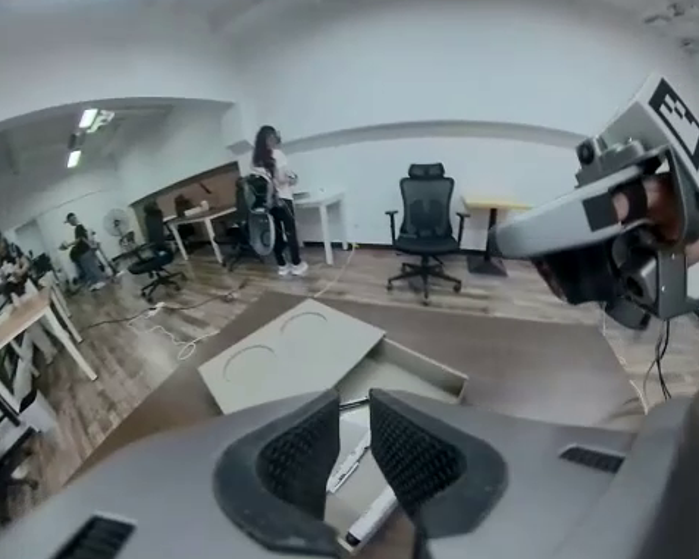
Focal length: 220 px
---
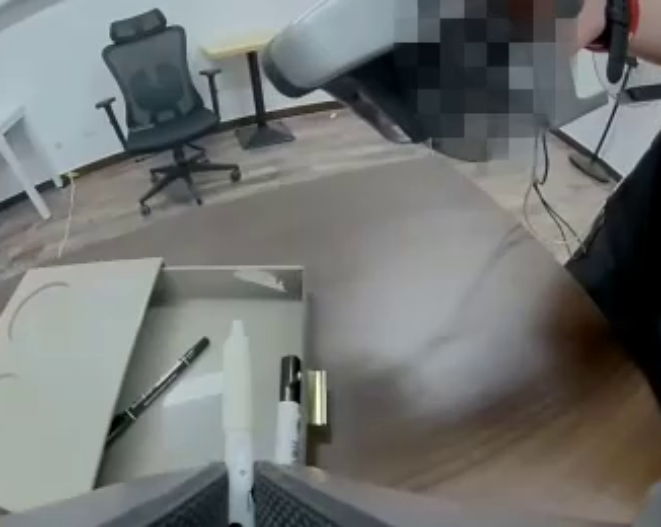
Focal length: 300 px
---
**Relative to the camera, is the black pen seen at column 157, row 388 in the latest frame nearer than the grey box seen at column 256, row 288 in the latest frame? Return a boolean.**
True

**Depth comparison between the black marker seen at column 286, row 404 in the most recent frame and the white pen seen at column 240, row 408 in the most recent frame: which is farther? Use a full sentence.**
When the black marker seen at column 286, row 404 in the most recent frame and the white pen seen at column 240, row 408 in the most recent frame are compared by camera distance, the farther is the black marker.

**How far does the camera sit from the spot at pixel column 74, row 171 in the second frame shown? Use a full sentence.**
The spot at pixel column 74, row 171 in the second frame shown appears at a camera distance of 1.87 m.

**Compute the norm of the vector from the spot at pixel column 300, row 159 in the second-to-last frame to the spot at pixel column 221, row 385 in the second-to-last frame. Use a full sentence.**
The direct distance between the spot at pixel column 300, row 159 in the second-to-last frame and the spot at pixel column 221, row 385 in the second-to-last frame works out to 2.77 m.

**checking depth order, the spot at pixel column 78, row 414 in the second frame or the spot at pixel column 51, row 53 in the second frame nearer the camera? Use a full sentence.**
Of the spot at pixel column 78, row 414 in the second frame and the spot at pixel column 51, row 53 in the second frame, the one in front from the camera's view is the spot at pixel column 78, row 414 in the second frame.

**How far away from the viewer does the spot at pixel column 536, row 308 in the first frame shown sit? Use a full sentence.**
The z-distance from the camera to the spot at pixel column 536, row 308 in the first frame shown is 1.46 m.

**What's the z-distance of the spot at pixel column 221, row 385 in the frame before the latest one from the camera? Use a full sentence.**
Relative to the camera, the spot at pixel column 221, row 385 in the frame before the latest one sits at a depth of 0.25 m.

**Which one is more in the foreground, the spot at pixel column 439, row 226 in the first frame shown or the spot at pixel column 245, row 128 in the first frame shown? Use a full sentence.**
Comparing how far the spot at pixel column 439, row 226 in the first frame shown and the spot at pixel column 245, row 128 in the first frame shown are from the camera, the nearer is the spot at pixel column 439, row 226 in the first frame shown.

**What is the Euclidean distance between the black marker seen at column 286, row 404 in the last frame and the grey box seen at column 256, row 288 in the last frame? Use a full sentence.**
The actual distance between the black marker seen at column 286, row 404 in the last frame and the grey box seen at column 256, row 288 in the last frame is close to 0.11 m.

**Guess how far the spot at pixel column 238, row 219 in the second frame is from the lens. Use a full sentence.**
The spot at pixel column 238, row 219 in the second frame is at a depth of 0.37 m.

